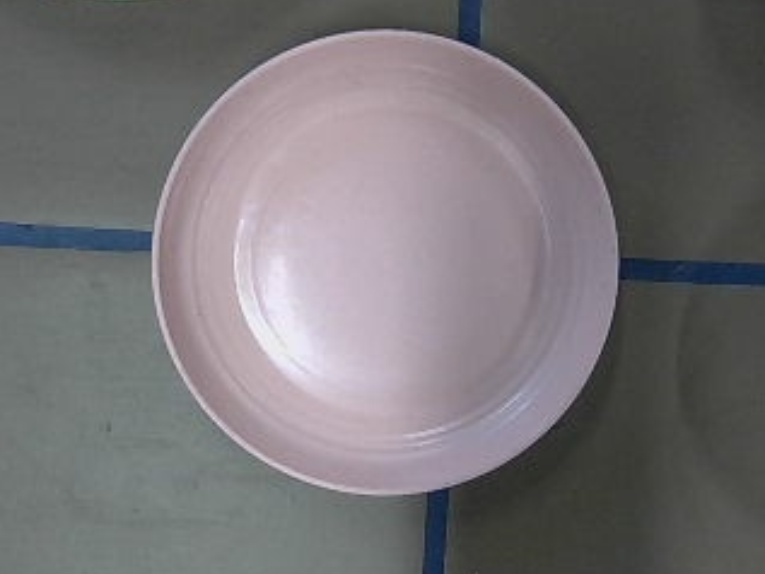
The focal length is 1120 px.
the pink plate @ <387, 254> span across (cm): 19.9
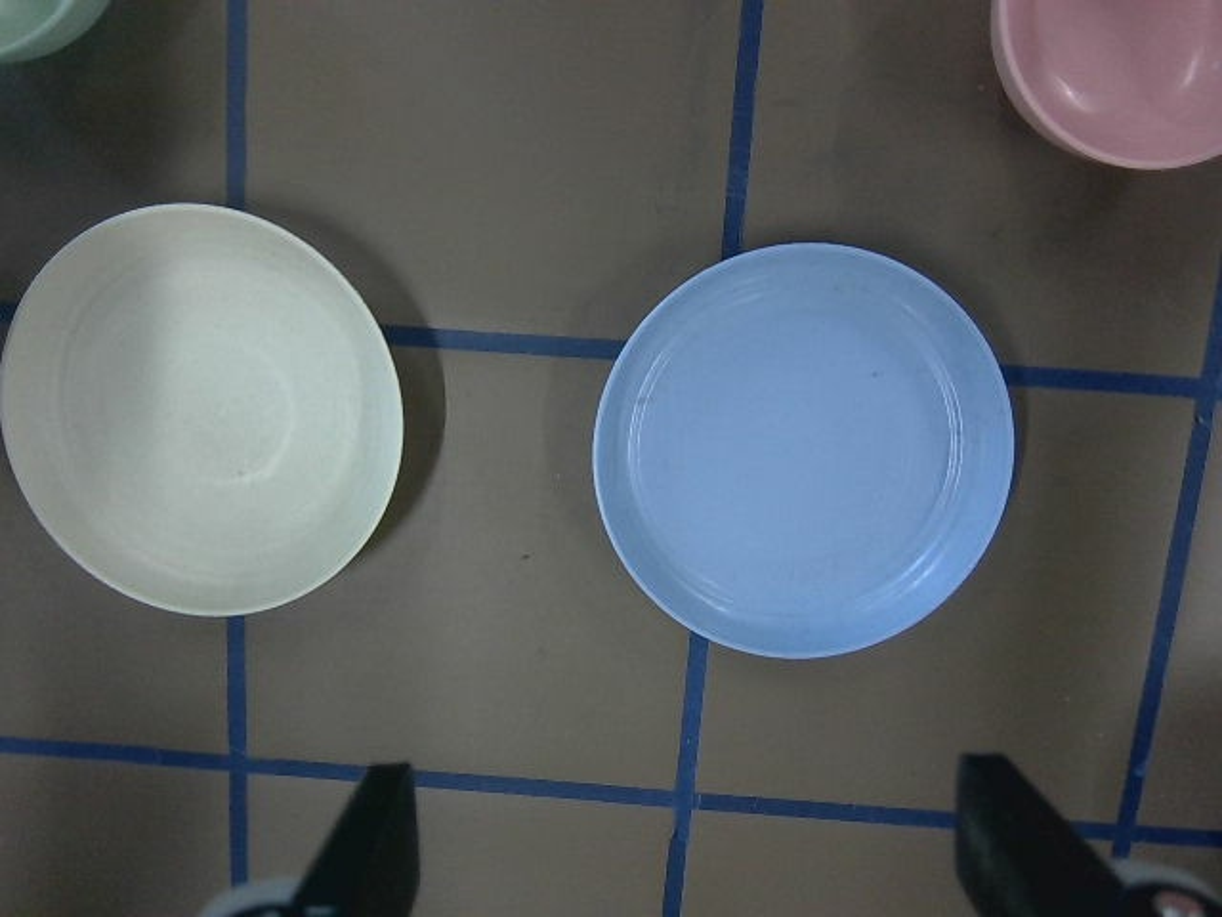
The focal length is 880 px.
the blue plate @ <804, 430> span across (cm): 20.3
